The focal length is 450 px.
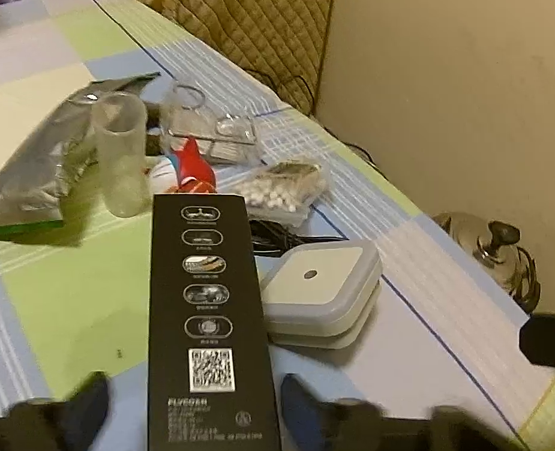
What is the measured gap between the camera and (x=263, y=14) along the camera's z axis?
0.81 m

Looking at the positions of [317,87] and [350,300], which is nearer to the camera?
[350,300]

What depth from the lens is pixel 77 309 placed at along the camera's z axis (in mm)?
236

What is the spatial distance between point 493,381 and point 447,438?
0.23m

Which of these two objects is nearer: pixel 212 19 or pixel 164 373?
pixel 164 373

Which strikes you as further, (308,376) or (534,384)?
(534,384)

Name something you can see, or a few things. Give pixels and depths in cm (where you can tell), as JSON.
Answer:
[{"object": "silver foil bag", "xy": [45, 163], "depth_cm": 24.9}, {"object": "clear cup", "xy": [120, 157]}, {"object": "red toy", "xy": [193, 168], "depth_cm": 27.6}, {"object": "long black carton", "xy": [209, 312], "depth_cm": 16.0}]

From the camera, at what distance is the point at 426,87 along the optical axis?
80.8 centimetres

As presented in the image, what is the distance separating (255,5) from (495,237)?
1.903 ft

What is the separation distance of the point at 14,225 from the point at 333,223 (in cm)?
22.4

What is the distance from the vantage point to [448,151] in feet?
2.68

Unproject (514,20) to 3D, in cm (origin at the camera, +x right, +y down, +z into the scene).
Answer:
(40.5, -34.3, 61.3)

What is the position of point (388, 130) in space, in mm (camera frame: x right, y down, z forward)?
(238, -202, 917)

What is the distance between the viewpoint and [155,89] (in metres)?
0.42

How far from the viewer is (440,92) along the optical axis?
0.79 m

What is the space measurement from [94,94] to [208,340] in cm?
22.5

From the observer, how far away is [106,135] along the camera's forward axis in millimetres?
248

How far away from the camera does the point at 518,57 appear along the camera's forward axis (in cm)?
63.6
